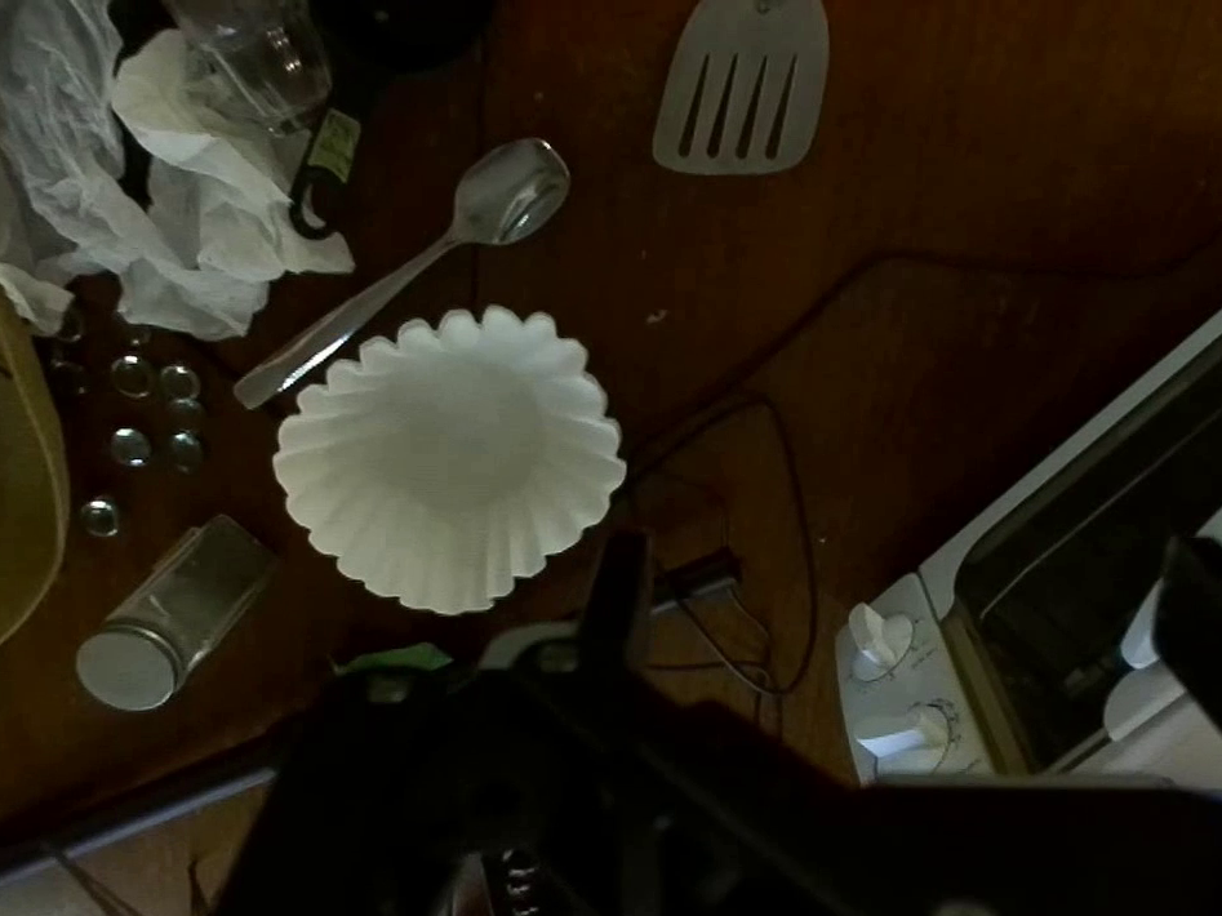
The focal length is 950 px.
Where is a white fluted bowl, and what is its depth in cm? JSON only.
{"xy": [449, 468], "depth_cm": 49.5}
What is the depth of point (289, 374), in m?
0.47
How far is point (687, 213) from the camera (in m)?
0.45
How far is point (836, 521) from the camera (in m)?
0.52
